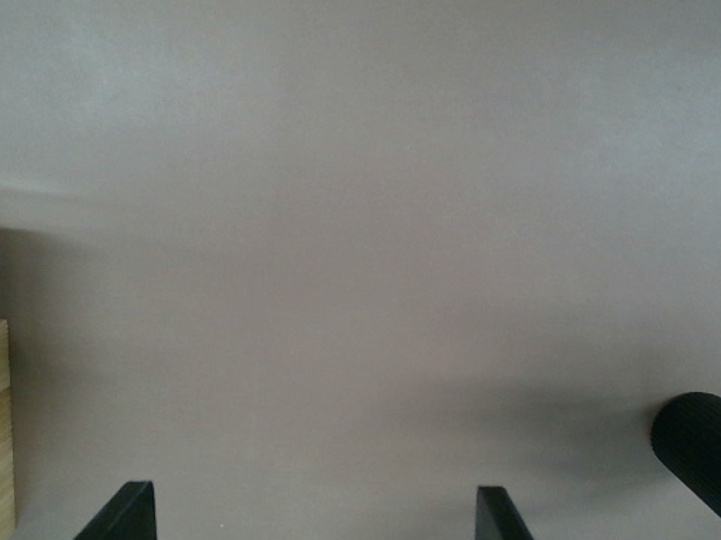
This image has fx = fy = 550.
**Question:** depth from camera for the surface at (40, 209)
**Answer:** Approx. 22in

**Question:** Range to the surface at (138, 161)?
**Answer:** Approx. 22in

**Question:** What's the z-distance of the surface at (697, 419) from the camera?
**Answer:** Approx. 22in

